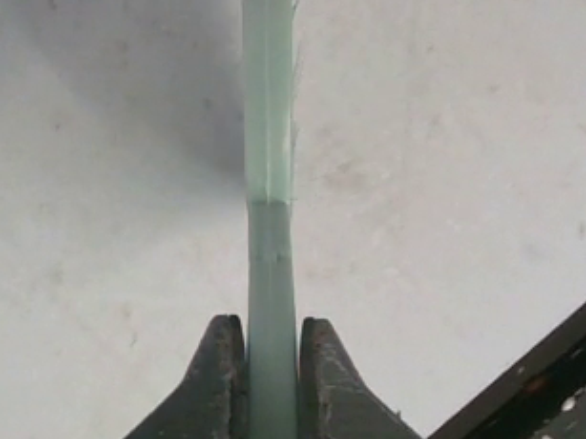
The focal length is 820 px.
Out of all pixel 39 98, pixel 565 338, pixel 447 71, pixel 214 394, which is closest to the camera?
pixel 214 394

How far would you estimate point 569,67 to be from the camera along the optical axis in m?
0.313

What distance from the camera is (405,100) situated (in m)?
0.306

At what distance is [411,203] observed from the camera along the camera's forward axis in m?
0.314

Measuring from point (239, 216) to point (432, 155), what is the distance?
0.251 feet

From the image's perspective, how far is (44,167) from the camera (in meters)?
0.291

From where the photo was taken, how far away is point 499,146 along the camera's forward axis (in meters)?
0.315

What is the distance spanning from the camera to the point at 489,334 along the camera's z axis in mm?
329

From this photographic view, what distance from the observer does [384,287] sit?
31.9 cm

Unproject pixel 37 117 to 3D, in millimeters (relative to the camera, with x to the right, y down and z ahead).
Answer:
(-89, -36, 287)

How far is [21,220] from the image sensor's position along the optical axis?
293 mm

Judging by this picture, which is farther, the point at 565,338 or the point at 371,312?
the point at 565,338

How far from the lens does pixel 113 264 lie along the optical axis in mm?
301

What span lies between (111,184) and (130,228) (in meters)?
0.017

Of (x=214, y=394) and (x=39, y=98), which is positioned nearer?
(x=214, y=394)

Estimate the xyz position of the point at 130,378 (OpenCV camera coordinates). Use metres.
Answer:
(-0.062, 0.061, 0.310)

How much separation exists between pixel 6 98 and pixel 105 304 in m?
0.081

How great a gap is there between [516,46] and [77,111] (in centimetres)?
16.3

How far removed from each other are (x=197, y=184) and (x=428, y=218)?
0.293 ft

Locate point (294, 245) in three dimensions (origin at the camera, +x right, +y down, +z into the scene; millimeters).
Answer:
(1, 10, 310)

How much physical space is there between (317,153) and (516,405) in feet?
0.452

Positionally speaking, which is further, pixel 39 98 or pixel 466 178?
pixel 466 178

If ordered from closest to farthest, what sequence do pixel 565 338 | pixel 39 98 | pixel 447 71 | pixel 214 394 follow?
pixel 214 394 < pixel 39 98 < pixel 447 71 < pixel 565 338
